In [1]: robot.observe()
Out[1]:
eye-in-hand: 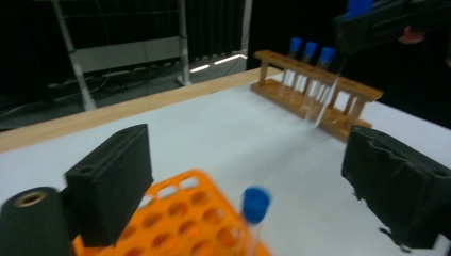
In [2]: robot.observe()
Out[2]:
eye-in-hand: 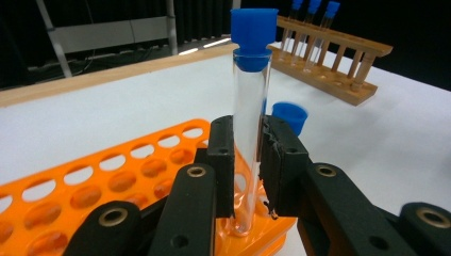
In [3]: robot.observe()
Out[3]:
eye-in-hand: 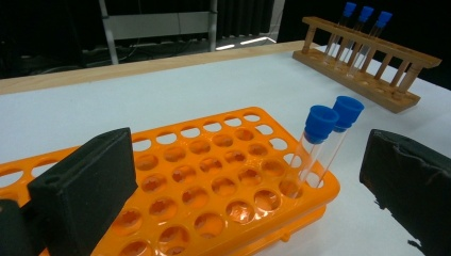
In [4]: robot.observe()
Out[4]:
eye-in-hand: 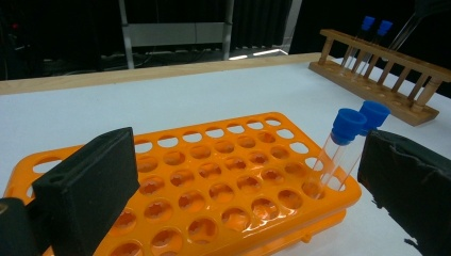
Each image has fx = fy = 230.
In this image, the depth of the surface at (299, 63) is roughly 55 centimetres.
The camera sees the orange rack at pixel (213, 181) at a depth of 17 centimetres.
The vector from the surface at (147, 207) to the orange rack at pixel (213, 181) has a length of 5 centimetres.
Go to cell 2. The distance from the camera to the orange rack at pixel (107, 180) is 15 centimetres.
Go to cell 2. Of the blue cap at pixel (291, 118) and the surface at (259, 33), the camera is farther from the blue cap at pixel (291, 118).
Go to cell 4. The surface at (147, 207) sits 15 centimetres from the camera.
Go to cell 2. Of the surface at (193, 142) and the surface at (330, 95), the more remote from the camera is the surface at (330, 95).
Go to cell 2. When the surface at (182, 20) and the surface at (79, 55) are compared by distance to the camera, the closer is the surface at (79, 55).
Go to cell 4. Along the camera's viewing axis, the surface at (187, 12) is 194 centimetres out.
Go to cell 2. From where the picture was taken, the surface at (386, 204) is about 21 centimetres away.
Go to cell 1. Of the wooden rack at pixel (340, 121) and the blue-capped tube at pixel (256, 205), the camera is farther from the wooden rack.
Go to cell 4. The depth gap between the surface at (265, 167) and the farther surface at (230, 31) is 162 centimetres.
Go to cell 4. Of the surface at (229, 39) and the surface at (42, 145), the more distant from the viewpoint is the surface at (229, 39).
